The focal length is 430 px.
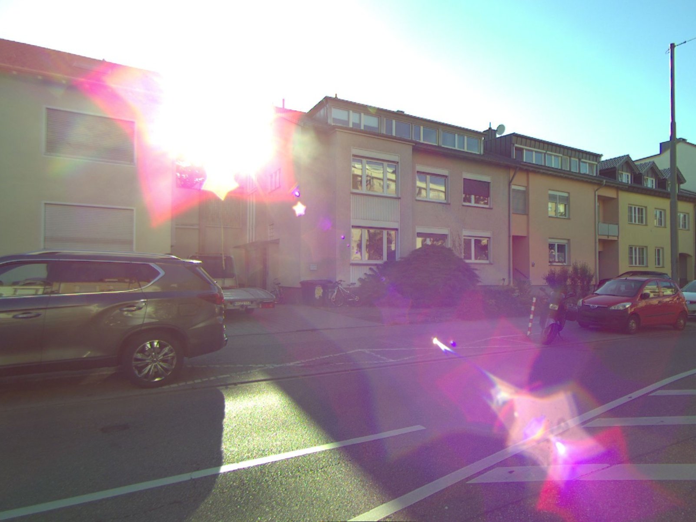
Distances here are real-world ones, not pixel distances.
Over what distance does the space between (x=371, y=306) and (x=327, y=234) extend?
4053mm

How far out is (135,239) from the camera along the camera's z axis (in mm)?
16354

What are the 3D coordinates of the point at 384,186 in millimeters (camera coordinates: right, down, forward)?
(1770, -3410, 20380)

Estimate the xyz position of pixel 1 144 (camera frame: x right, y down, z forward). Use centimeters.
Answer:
(-1128, -366, 1466)

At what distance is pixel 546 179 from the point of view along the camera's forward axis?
88.2 feet

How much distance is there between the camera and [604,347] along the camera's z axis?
883 centimetres

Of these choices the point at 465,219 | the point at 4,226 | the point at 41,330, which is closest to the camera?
the point at 41,330

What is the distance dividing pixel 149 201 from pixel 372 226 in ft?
30.5

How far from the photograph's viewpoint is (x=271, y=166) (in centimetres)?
2297

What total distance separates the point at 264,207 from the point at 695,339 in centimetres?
1977

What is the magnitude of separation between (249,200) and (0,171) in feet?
40.1

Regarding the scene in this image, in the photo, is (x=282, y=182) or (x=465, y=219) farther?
(x=465, y=219)

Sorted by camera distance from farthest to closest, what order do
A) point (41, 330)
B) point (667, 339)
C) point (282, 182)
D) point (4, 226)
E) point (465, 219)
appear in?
point (465, 219) → point (282, 182) → point (4, 226) → point (667, 339) → point (41, 330)

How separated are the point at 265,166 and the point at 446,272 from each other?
38.3 ft

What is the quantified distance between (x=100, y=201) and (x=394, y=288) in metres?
11.7

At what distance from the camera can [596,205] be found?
31304 millimetres

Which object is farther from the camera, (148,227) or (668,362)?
(148,227)

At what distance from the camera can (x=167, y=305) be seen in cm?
613

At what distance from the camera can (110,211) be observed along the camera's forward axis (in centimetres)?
1611

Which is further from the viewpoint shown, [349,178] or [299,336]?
[349,178]

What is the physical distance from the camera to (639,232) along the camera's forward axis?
1255 inches

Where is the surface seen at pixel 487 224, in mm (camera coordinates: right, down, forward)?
(8183, -2070, 24608)

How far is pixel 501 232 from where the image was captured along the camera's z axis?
25128mm
